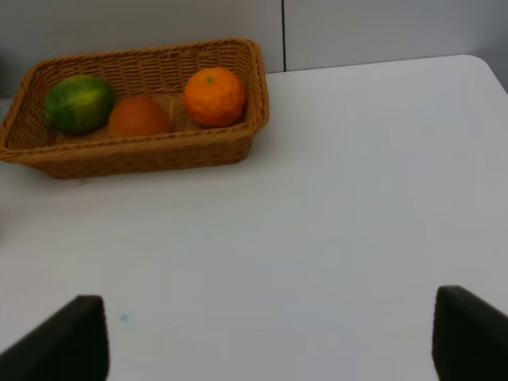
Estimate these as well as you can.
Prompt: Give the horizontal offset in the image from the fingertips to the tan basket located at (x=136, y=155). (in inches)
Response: left by 5.2

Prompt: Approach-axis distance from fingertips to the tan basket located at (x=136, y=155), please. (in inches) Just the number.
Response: 16.1

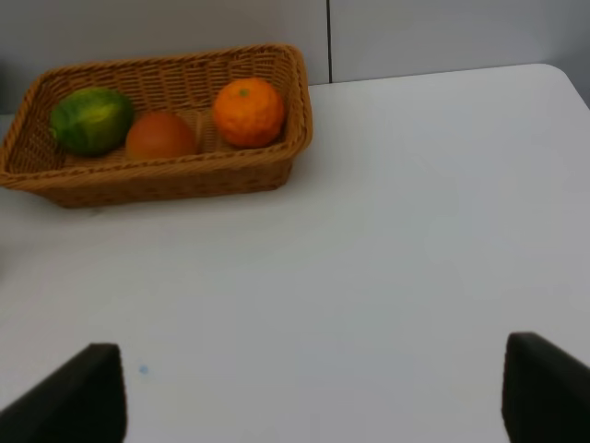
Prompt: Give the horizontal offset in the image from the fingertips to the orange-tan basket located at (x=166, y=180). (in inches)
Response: left by 4.9

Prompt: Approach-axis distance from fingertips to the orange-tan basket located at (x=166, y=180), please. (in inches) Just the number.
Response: 16.1

